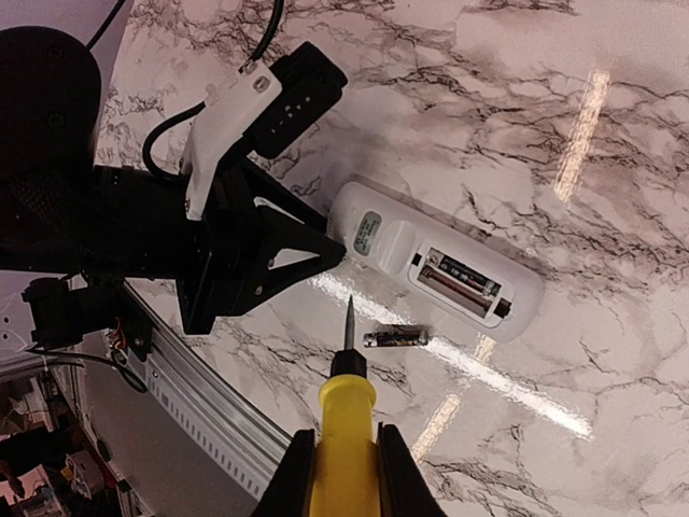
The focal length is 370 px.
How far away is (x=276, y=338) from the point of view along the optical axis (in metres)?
0.302

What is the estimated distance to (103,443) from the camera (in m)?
0.630

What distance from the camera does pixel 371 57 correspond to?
22.8 centimetres

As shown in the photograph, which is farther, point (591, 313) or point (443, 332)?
point (443, 332)

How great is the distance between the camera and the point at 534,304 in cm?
18.3

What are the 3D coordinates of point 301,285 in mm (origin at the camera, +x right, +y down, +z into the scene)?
(-26, 23, 281)

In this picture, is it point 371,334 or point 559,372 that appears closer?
point 559,372

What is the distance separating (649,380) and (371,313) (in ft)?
0.623

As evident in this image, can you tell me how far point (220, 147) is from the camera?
0.146 meters

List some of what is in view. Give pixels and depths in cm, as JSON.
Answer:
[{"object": "yellow screwdriver", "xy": [345, 415], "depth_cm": 9.9}, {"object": "table", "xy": [603, 355], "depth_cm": 17.2}, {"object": "remote", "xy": [388, 242], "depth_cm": 21.5}, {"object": "loose battery", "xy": [396, 338], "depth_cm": 23.5}]

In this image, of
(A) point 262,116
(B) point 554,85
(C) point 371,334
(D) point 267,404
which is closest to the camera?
(A) point 262,116

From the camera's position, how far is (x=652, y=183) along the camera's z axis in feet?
0.487

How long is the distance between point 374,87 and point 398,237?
10.4 centimetres

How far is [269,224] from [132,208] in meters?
0.065

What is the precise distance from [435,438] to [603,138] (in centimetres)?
22.1

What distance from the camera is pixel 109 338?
0.447 m

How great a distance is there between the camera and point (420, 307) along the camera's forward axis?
23.2 centimetres

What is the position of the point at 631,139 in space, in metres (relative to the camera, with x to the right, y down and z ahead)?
(0.162, -0.063, 0.152)
